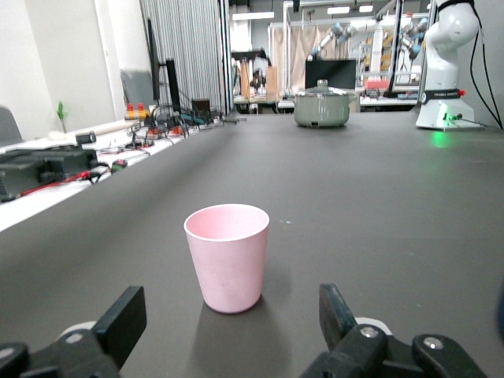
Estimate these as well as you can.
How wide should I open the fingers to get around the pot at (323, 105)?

around 24.6 cm

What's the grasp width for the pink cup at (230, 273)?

around 6.4 cm

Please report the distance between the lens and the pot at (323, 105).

around 127.8 cm

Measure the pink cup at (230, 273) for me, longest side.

around 10.2 cm

